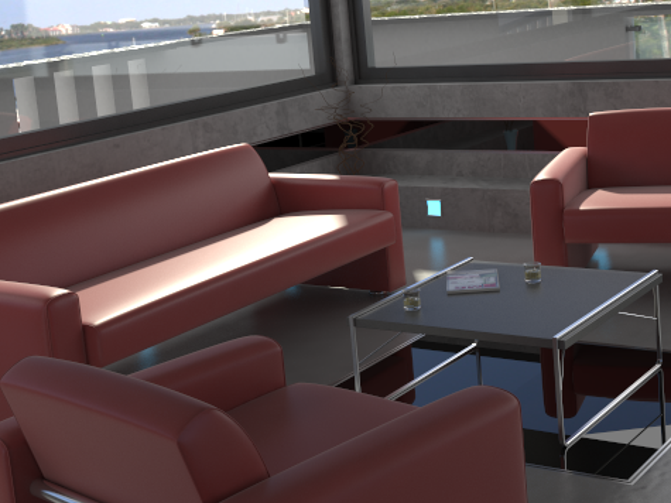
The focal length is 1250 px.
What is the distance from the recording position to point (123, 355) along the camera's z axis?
5263 mm

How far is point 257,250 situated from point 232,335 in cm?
68

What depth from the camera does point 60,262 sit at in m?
6.02

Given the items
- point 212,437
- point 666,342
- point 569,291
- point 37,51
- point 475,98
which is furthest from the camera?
point 475,98

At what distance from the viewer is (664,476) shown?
443 centimetres

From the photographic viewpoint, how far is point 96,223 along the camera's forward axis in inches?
246

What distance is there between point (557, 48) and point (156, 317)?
4177 millimetres

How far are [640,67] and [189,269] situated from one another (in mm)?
3696

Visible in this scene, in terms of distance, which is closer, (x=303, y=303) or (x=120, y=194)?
(x=120, y=194)

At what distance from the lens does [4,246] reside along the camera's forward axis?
580 cm

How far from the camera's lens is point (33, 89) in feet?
23.4

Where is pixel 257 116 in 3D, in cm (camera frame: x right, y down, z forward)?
(-53, -92, 852)

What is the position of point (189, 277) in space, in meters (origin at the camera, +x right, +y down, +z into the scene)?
(-0.66, 0.12, 5.73)

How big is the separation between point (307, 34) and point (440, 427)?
20.5ft

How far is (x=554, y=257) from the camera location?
6.64 m

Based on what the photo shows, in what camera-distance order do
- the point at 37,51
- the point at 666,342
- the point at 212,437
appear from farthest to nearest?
the point at 37,51, the point at 666,342, the point at 212,437

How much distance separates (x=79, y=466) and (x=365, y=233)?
344 cm

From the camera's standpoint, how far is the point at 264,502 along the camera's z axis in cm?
291

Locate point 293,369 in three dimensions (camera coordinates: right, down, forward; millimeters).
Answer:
(-199, 554, 5991)

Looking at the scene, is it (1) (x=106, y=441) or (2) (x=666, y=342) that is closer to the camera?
(1) (x=106, y=441)

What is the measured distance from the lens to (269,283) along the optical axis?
601cm

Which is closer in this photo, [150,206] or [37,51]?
[150,206]

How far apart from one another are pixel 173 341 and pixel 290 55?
308 centimetres
